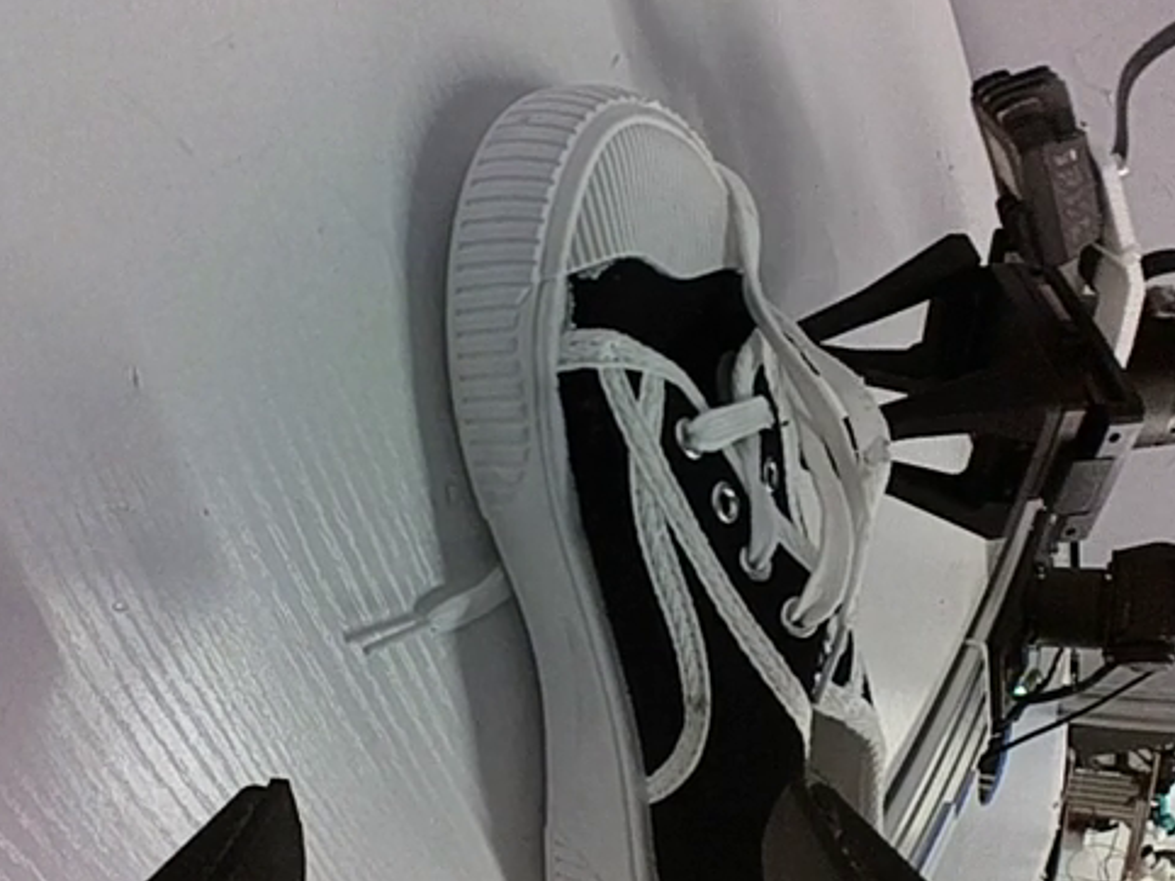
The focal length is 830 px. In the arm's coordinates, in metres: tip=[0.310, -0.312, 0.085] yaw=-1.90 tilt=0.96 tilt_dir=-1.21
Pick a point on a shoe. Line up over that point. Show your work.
Shoe: pixel (677, 466)
Spot straight below the gripper: (245, 700)
Error right in the image ≈ 0.065 m
Error up in the image ≈ 0.047 m
Image right, in the arm's axes = (cos(yaw), sin(yaw)) = (cos(-1.90), sin(-1.90)) = (-0.323, -0.946)
Image up, in the arm's axes = (-sin(yaw), cos(yaw)) = (0.946, -0.323)
Move = error right × image right + error up × image up = 0.065 × (-0.323, -0.946) + 0.047 × (0.946, -0.323) = (0.023, -0.077) m
Goal = tip + move = (0.310, -0.312) + (0.023, -0.077) = (0.333, -0.389) m
Distance to move = √(0.023² + (-0.077)²) = 0.080 m
Lined up already (within 0.02 m)? 0.080 ≥ 0.02, so no
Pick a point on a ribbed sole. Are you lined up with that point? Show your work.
Ribbed sole: pixel (521, 193)
Spot straight below the gripper: (245, 700)
Error right in the image ≈ 0.042 m
Error up in the image ≈ 0.102 m
Image right, in the arm's axes = (cos(yaw), sin(yaw)) = (cos(-1.90), sin(-1.90)) = (-0.323, -0.946)
Image up, in the arm's axes = (-sin(yaw), cos(yaw)) = (0.946, -0.323)
Move = error right × image right + error up × image up = 0.042 × (-0.323, -0.946) + 0.102 × (0.946, -0.323) = (0.083, -0.073) m
Goal = tip + move = (0.310, -0.312) + (0.083, -0.073) = (0.393, -0.385) m
Distance to move = √(0.083² + (-0.073)²) = 0.111 m
Lined up (within 0.02 m)? 0.111 ≥ 0.02, so no
